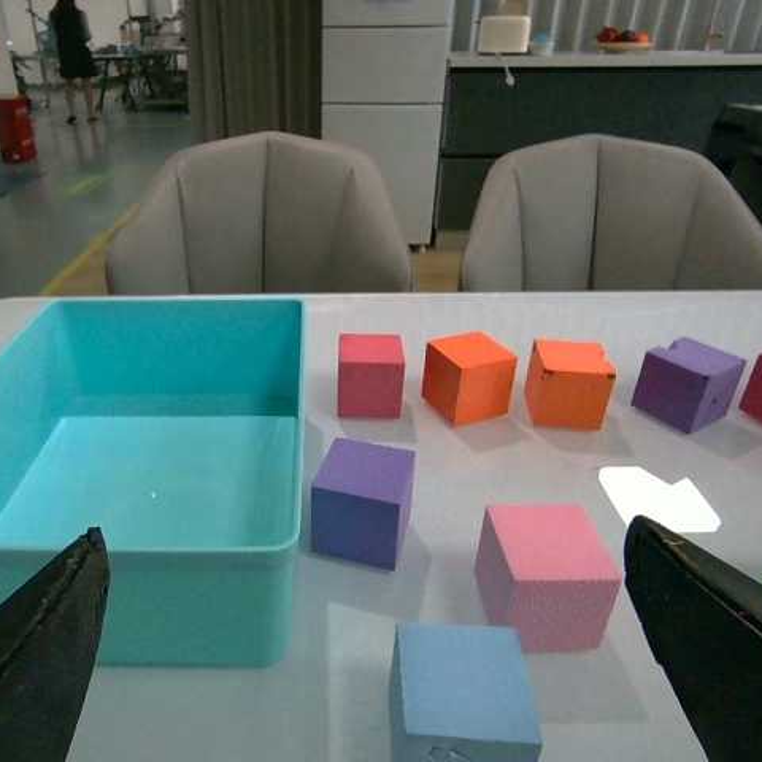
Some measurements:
Laterally, the paler dented block @ [465, 692] lies away from the gripper tips by 70 mm right.
Projected onto the approach axis, the distance from the fingertips to the paler dented block @ [465, 692] comes to 100 mm.
To line up on the paler dented block @ [465, 692], the camera view shows the gripper should go down.
